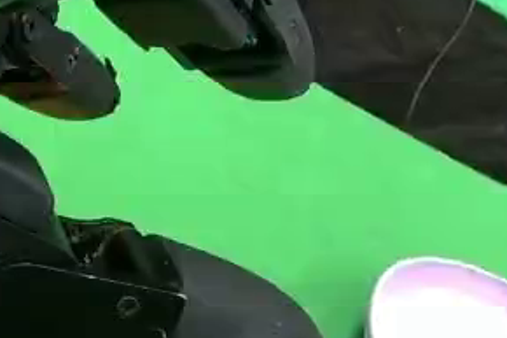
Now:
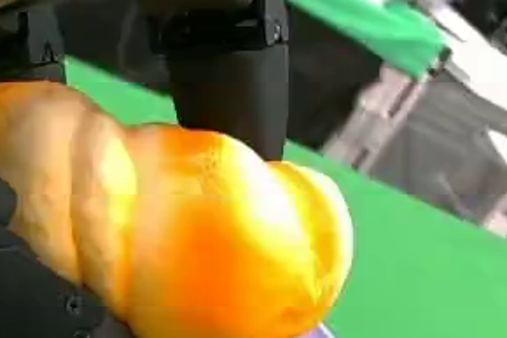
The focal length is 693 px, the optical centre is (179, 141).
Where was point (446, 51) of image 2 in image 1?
out of view
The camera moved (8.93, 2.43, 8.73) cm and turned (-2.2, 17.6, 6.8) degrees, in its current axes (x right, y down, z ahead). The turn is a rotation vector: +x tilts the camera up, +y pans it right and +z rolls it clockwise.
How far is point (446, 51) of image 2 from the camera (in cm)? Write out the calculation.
Match in image 1: out of view, so can't triangulate
Depth by eye ≈ 100.4 cm
